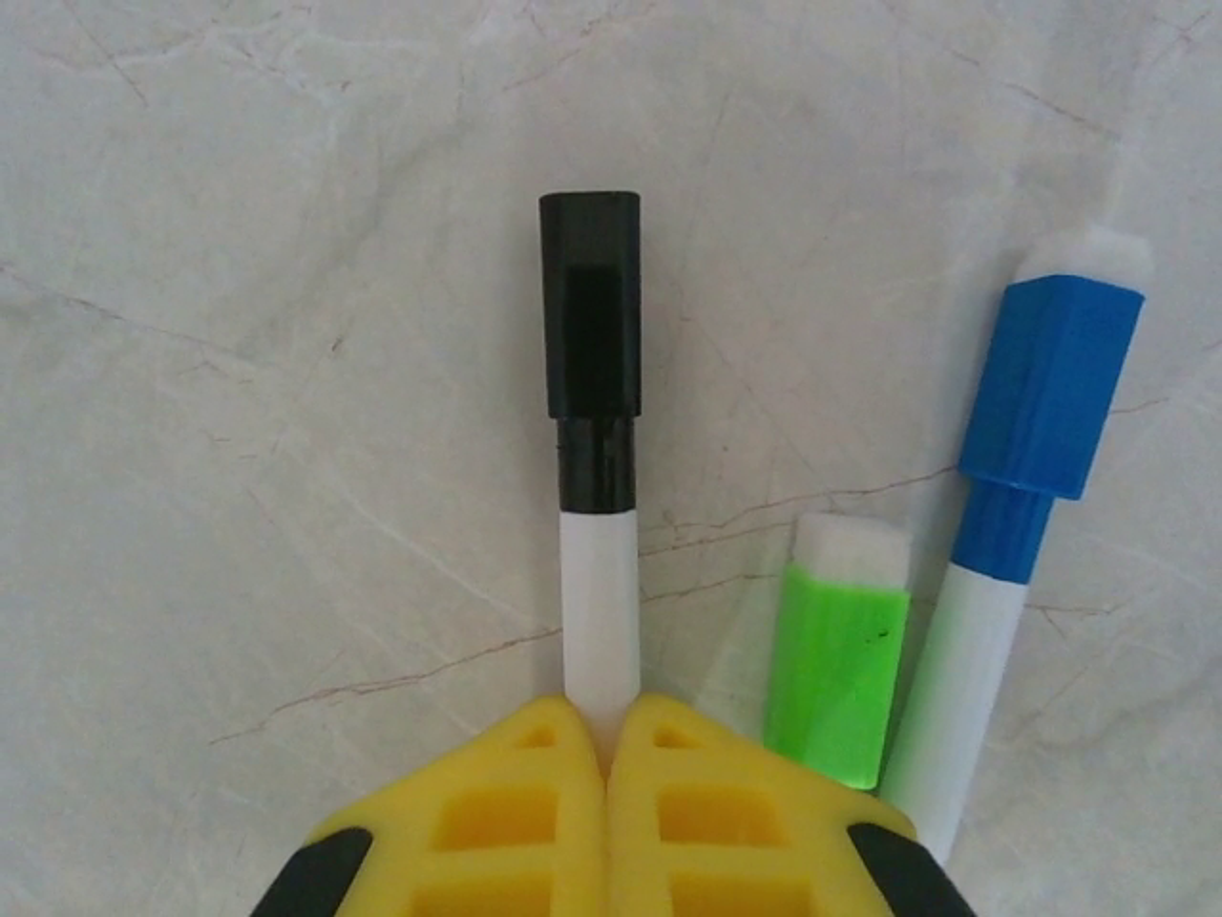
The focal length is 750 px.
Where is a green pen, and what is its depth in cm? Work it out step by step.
Pixel: (837, 650)
Opposite edges: (773, 639), (899, 660)
Apparent span = √((899 - 773)² + (660 - 639)²) = 128 px
Actual span ≈ 1.5 cm
Distance from the camera = focal length · actual span / apparent span = 750 · 1.5 / 128 = 8.8 cm
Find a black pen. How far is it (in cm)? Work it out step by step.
Pixel: (598, 612)
Opposite edges: (589, 193), (600, 753)
Apparent span = √((600 - 589)² + (753 - 193)²) = 560 px
Actual span ≈ 5.9 cm
Distance from the camera = focal length · actual span / apparent span = 750 · 5.9 / 560 = 7.9 cm
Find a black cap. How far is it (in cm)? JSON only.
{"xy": [590, 306], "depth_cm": 8.1}
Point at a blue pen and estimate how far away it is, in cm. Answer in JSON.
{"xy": [1032, 440], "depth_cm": 8.3}
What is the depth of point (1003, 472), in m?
0.085
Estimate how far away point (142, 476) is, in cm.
9.2
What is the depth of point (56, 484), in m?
0.091
